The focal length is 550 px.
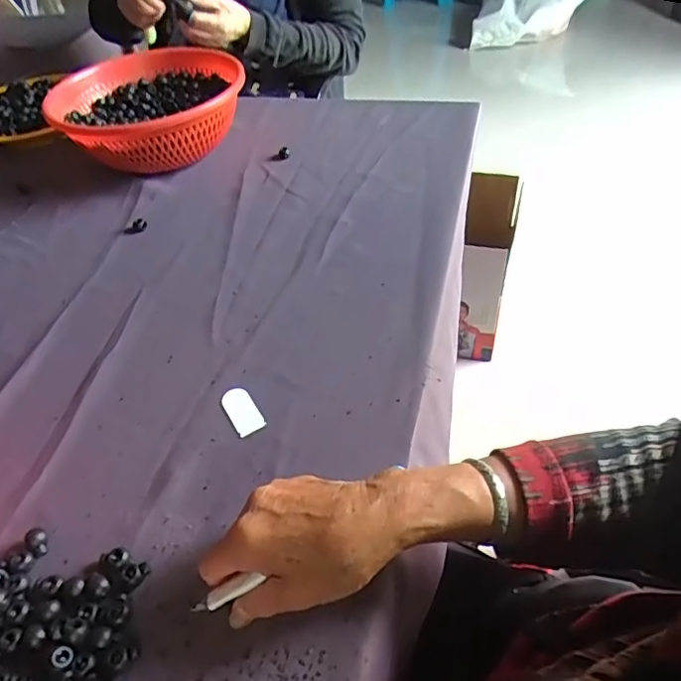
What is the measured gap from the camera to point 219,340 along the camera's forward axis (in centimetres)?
52.1

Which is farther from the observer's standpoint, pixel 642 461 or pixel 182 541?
pixel 182 541

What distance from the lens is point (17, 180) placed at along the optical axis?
0.723 metres

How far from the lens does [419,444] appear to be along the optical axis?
442 mm

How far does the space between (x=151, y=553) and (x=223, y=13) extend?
0.660m

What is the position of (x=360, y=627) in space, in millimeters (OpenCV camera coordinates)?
(13, 178, 343)

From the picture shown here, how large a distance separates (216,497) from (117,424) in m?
0.117

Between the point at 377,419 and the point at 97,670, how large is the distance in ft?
0.828

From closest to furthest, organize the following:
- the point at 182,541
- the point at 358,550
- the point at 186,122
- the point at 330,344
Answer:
the point at 358,550 → the point at 182,541 → the point at 330,344 → the point at 186,122

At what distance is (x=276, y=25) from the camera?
0.787m

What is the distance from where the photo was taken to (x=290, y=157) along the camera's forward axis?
28.05 inches

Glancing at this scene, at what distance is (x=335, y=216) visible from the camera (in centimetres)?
64.7

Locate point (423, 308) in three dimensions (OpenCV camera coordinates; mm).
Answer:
(80, -31, 538)

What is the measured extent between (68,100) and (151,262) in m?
0.265

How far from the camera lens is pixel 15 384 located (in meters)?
0.492

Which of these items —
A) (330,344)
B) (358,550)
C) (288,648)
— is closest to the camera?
(358,550)

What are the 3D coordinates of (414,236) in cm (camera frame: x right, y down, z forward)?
(8.1, -11.3, 60.5)

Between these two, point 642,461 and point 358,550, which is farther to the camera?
point 642,461

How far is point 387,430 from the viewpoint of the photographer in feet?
1.469

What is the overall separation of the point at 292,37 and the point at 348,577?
757 millimetres

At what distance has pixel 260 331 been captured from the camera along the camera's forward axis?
20.78 inches

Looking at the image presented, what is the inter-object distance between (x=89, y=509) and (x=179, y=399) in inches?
4.36

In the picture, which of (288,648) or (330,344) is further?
(330,344)
